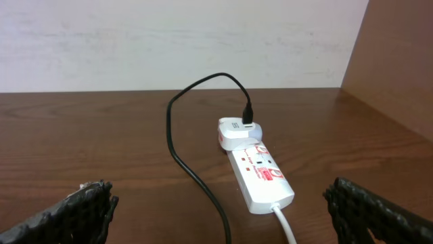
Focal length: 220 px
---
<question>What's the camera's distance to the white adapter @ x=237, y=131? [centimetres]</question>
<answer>34.7 cm</answer>
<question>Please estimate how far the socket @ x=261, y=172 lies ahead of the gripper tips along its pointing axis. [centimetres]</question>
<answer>18.2 cm</answer>
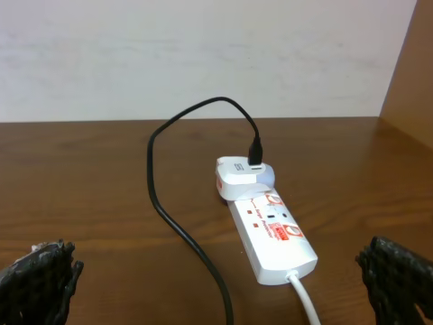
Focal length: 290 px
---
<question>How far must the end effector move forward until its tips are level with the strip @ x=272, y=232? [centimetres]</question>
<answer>18.0 cm</answer>
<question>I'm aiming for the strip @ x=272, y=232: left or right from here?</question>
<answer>Right</answer>
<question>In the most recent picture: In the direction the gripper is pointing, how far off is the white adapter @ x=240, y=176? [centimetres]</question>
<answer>23.6 cm</answer>
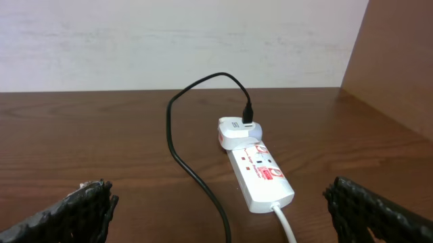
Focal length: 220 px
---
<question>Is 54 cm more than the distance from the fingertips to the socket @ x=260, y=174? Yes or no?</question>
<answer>Yes</answer>
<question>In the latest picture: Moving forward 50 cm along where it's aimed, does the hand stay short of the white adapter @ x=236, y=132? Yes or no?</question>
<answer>No</answer>
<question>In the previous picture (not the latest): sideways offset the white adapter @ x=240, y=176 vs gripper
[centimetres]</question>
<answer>Right by 3.3 cm</answer>
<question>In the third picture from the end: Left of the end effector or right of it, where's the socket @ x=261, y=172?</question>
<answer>Right</answer>
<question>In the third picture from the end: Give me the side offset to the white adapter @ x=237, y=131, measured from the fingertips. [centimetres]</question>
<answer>Right by 3.4 cm</answer>
